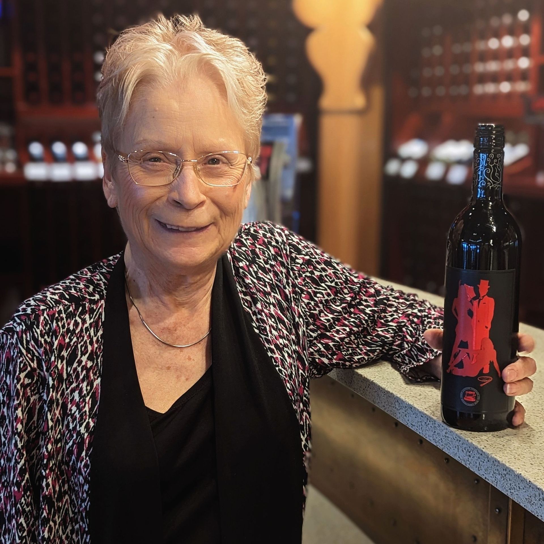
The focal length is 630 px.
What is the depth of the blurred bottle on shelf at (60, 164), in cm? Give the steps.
Edge pixels: (58, 140), (61, 181)
Actual span ≈ 31.0 cm
Apparent span = sqrt((61 - 58)^2 + (181 - 140)^2) = 41 px
Distance = focal length * actual span / apparent span = 630 * 31.0 / 41 = 476.3 cm
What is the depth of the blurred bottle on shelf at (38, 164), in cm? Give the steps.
Edge pixels: (35, 141), (35, 180)
Actual span ≈ 30.1 cm
Apparent span = 180 - 141 = 39 px
Distance = focal length * actual span / apparent span = 630 * 30.1 / 39 = 486.2 cm
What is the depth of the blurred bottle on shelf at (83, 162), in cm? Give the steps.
Edge pixels: (81, 141), (84, 180)
Actual span ≈ 30.1 cm
Apparent span = sqrt((84 - 81)^2 + (180 - 141)^2) = 39 px
Distance = focal length * actual span / apparent span = 630 * 30.1 / 39 = 486.2 cm
